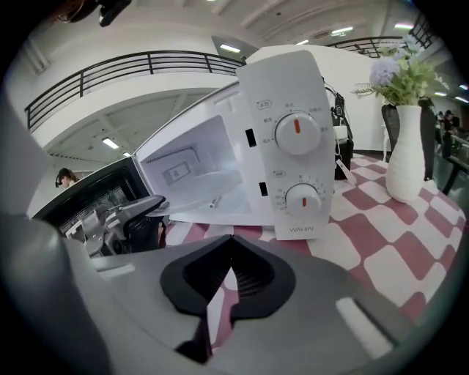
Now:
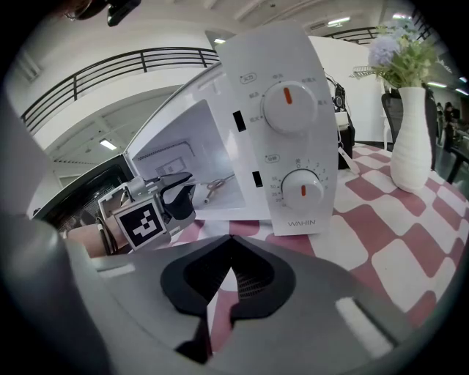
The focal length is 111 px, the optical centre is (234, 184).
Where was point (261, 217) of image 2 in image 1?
[265, 223]
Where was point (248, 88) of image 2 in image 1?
[263, 114]
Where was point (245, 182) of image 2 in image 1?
[252, 191]
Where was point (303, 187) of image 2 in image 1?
[304, 199]
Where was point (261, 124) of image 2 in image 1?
[271, 145]
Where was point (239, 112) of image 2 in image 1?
[251, 130]
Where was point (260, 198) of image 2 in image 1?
[265, 206]
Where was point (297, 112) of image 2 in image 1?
[303, 140]
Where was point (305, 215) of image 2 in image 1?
[305, 222]
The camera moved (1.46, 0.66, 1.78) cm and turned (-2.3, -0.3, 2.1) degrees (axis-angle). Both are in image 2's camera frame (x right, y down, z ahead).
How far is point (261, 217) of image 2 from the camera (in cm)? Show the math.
Match in image 1: (265, 223)
Lens distortion: small
Without the rotation = (265, 223) rotated by (2.3, 0.3, -2.1) degrees = (267, 217)
Parallax in x = 267 − 261 = 6 px, too small to triangulate
Depth by eye ≈ 19.1 cm
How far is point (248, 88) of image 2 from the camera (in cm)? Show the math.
Match in image 1: (263, 114)
Lens distortion: too large to triangulate
Depth by eye ≈ 7.7 cm
